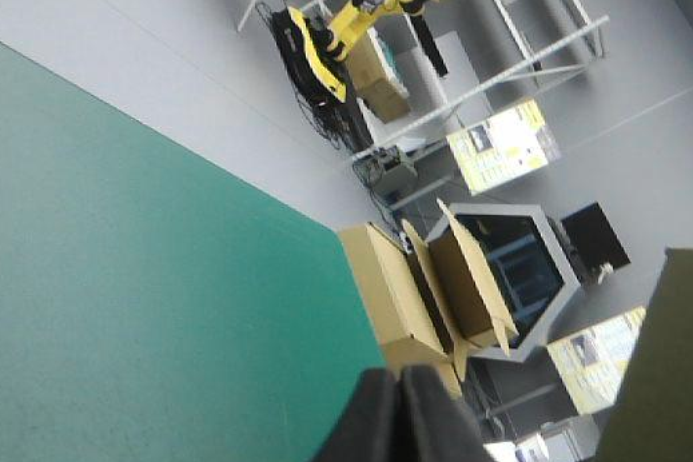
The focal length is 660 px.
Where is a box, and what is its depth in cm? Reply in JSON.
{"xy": [377, 84], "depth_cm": 387.6}
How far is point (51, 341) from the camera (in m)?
0.418
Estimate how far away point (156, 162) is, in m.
0.628
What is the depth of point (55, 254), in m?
0.455
